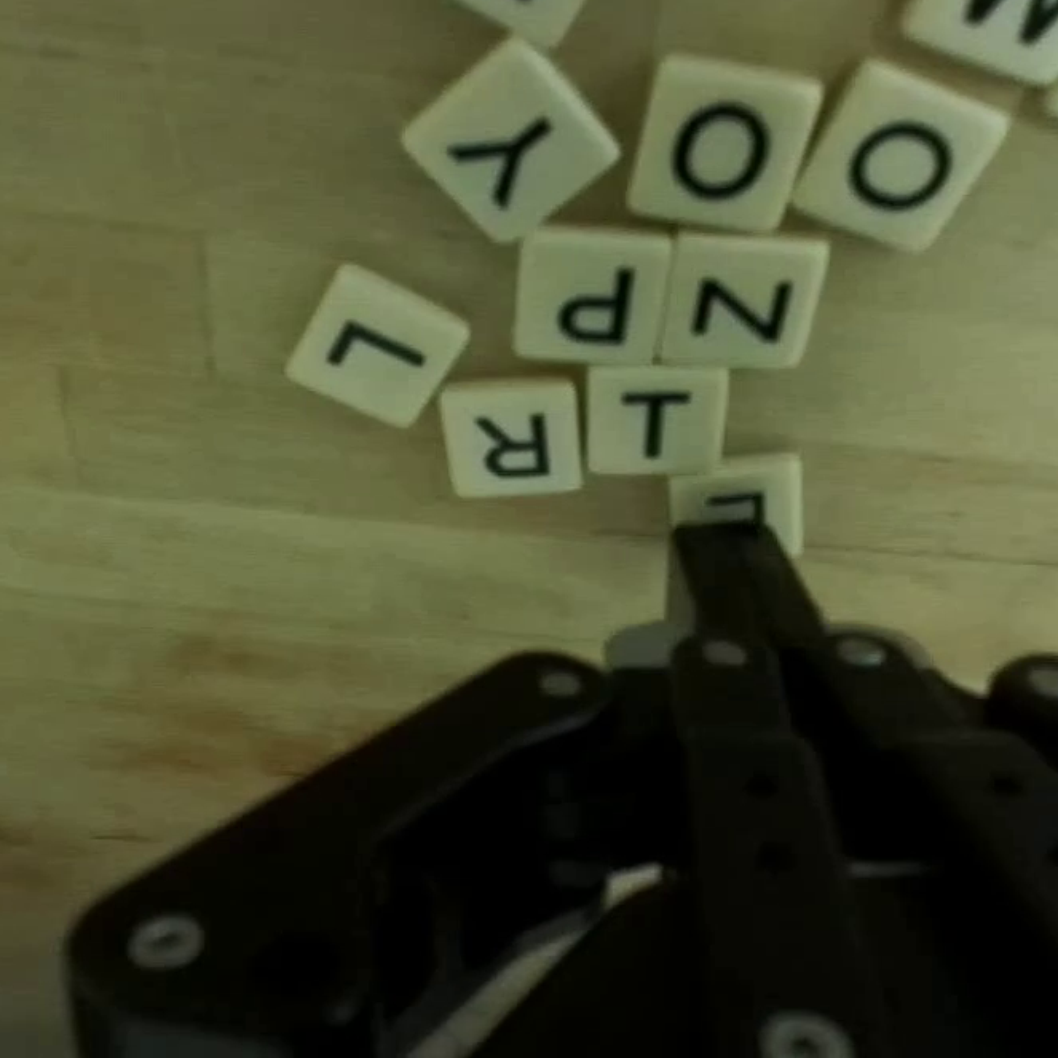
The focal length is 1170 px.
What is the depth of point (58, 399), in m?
0.165
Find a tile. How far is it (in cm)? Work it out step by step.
Pixel: (508, 142)
Opposite edges: (449, 195), (575, 89)
Span in pixels = √((575 − 449)² + (195 − 89)²) = 165 px
Actual span ≈ 1.9 cm
Depth = focal length × actual span ÷ span in pixels = 1170 × 1.9 ÷ 165 = 13.5 cm
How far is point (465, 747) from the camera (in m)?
0.109
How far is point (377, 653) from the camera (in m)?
0.200
